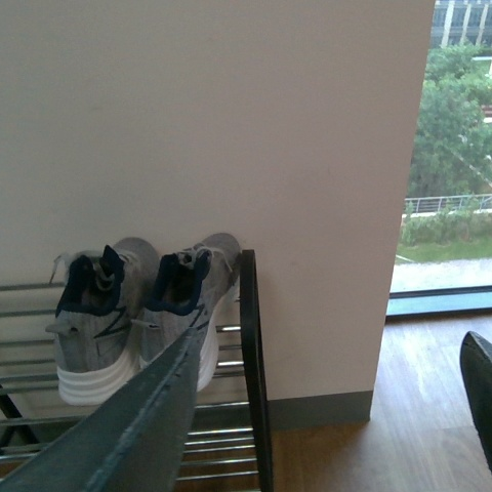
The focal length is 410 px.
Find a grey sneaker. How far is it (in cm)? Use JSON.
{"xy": [107, 286], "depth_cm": 47.7}
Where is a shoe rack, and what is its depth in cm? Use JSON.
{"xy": [18, 414], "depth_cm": 75.4}
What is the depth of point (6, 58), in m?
0.472
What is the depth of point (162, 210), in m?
0.589
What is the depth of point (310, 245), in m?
0.643
